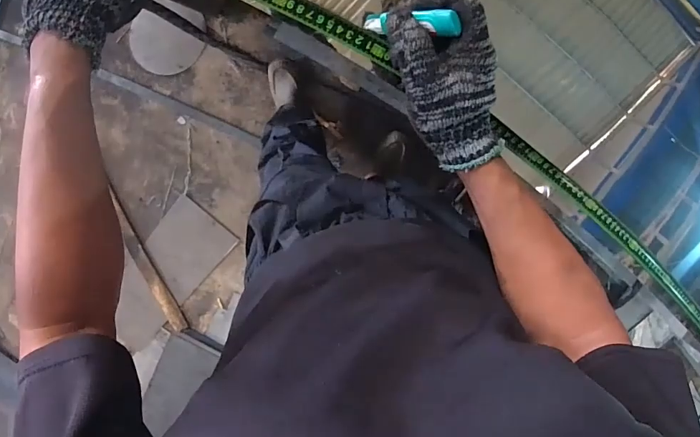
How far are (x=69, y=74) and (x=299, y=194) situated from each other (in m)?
0.413

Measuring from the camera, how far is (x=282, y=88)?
126.1cm

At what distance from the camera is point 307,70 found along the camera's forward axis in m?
1.296

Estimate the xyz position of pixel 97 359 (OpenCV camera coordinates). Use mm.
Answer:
(-156, 89, 232)

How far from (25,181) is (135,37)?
1.183 m

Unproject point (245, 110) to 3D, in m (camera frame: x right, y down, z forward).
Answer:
(-0.324, -0.346, 1.336)

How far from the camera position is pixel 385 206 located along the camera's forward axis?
0.626m

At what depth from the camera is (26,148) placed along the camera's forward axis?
0.250m

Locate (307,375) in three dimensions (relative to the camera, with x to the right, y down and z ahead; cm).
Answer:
(-2.0, 7.9, 21.0)

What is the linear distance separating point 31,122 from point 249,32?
1124 mm

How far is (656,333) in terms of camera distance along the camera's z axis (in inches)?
67.71

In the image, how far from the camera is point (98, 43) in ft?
0.829

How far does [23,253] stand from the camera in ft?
0.831

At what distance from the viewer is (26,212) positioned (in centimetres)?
25.4

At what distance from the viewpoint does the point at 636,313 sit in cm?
162.6

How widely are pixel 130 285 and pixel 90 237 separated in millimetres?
1406
